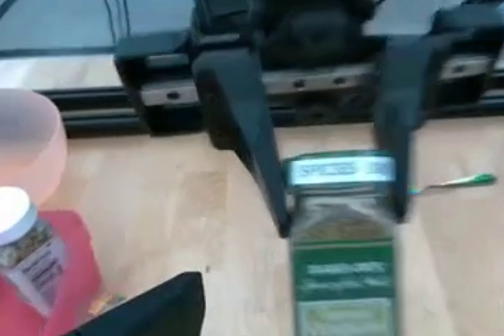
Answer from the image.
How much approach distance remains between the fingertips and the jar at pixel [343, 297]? Estimated 0.046 meters.
